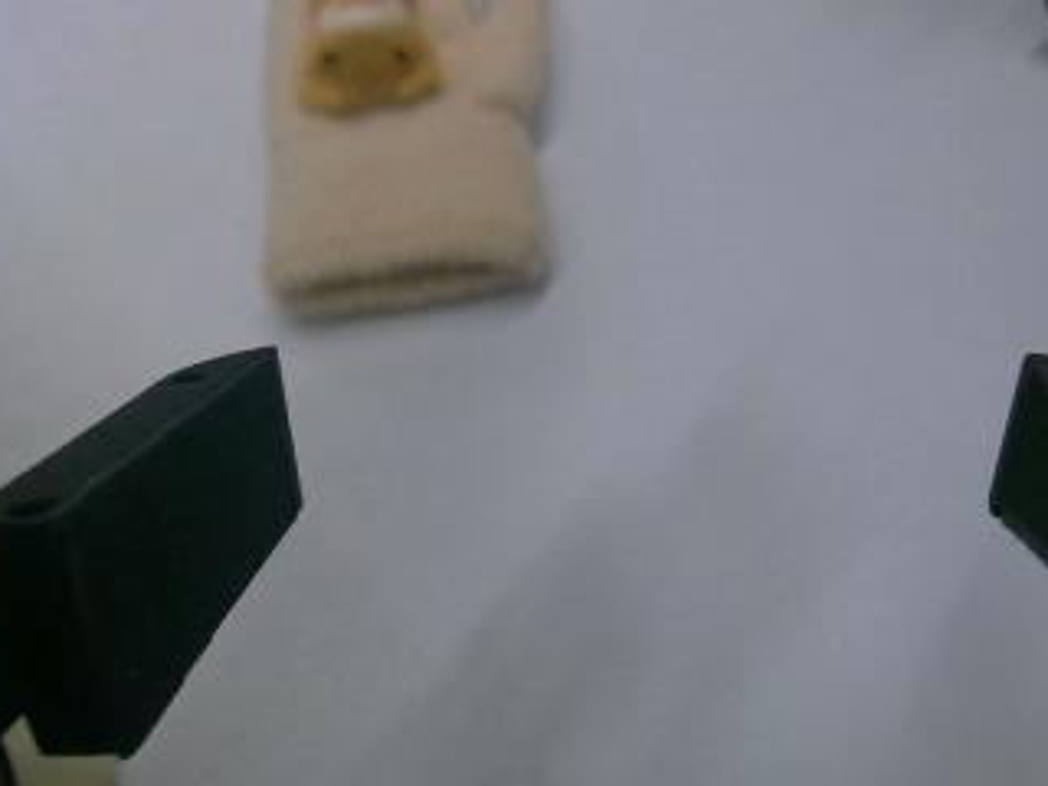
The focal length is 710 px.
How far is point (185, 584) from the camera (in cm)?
6.5
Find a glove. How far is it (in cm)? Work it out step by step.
Pixel: (404, 217)
Edges: (273, 158), (532, 158)
Apparent size = 532 - 273 = 259 px
True size: about 7.1 cm
Distance = focal length * true size / apparent size = 710 * 7.1 / 259 = 19.5 cm
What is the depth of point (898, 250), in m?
0.199
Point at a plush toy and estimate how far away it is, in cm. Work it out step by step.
Pixel: (371, 67)
Edges: (306, 57), (433, 57)
Apparent size = 433 - 306 = 127 px
True size: about 3.7 cm
Distance = focal length * true size / apparent size = 710 * 3.7 / 127 = 20.7 cm
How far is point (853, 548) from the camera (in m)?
0.156
